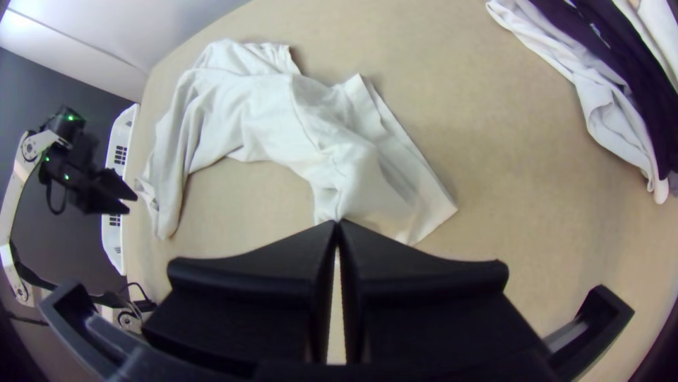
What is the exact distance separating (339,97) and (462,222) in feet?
0.544

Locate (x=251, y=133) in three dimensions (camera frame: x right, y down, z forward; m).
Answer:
(-0.099, -0.032, 0.257)

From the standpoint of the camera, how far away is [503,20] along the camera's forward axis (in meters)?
0.175

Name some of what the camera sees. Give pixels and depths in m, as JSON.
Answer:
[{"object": "shirt", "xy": [262, 105], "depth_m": 0.246}]

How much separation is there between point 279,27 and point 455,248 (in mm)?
366

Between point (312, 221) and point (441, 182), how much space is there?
129mm

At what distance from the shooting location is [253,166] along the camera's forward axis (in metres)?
0.285

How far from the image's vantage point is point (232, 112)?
277 mm

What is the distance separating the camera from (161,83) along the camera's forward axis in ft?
1.636

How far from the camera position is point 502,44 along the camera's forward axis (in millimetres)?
186

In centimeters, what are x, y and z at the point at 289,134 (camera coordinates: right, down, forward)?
(-4.7, -2.6, 22.3)

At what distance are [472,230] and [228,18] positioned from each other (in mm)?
547

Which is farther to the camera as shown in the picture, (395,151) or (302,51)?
(302,51)

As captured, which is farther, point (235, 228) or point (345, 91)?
point (235, 228)

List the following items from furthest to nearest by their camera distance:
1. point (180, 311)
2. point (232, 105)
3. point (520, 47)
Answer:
point (232, 105), point (520, 47), point (180, 311)

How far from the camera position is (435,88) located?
8.31 inches

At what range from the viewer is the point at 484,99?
7.45 inches

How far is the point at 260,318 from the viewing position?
3.5 cm
